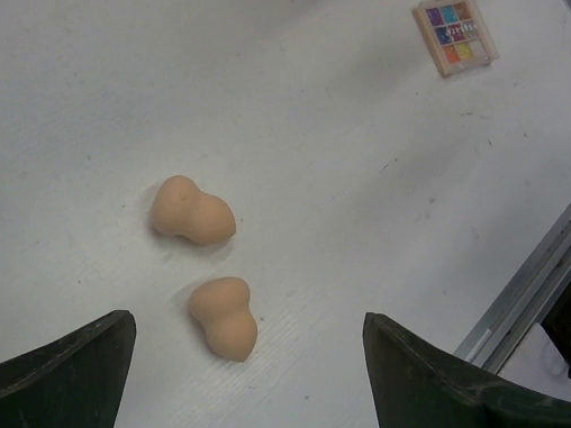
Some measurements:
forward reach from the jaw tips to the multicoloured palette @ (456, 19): 382 mm
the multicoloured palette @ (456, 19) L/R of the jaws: right
